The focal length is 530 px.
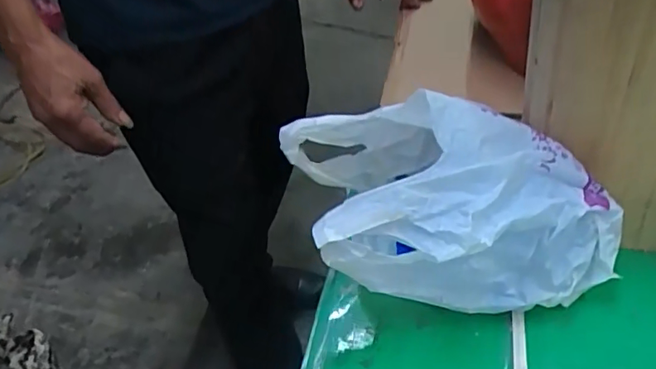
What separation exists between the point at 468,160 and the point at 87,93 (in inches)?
17.34

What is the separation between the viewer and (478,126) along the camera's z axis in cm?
36.9

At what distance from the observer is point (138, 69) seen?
67.2 cm

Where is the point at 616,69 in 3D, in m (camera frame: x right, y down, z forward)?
(0.201, -0.080, 0.373)

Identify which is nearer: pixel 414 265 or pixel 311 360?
pixel 414 265

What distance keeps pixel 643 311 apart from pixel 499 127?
0.19 m

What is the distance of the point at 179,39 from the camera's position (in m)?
0.68

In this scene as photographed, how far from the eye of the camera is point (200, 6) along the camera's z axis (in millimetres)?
661

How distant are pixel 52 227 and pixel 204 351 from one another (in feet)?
2.30

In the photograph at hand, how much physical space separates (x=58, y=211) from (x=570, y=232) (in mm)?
1539

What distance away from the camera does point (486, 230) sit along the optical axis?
353 mm

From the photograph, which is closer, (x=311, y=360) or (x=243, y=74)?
(x=311, y=360)

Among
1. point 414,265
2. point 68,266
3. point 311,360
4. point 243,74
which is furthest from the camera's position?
point 68,266

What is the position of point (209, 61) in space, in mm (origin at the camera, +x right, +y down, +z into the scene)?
(-157, -162, 706)

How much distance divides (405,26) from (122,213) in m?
1.02

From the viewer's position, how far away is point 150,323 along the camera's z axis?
1268 mm

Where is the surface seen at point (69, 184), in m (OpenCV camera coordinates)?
(-0.811, 0.001, 1.681)

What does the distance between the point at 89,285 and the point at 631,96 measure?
133.6 cm

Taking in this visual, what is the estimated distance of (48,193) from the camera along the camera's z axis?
66.26 inches

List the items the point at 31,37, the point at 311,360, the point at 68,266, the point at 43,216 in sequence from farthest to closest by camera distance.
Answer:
1. the point at 43,216
2. the point at 68,266
3. the point at 31,37
4. the point at 311,360

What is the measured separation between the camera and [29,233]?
1.57 meters

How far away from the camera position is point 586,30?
0.38 metres

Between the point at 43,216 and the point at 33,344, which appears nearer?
the point at 33,344
